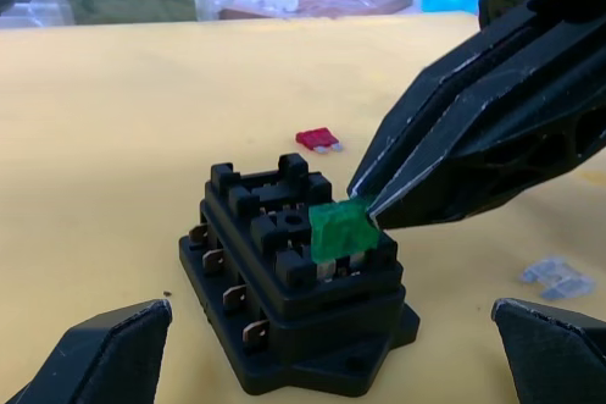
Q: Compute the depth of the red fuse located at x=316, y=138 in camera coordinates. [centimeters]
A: Roughly 23.8 cm.
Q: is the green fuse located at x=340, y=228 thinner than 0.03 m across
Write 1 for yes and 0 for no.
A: 1
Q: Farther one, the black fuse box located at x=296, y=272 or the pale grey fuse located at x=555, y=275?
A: the pale grey fuse
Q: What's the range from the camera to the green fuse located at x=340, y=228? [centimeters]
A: Approximately 10.5 cm.
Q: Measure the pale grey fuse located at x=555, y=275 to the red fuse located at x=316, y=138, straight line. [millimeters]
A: Approximately 127 mm.
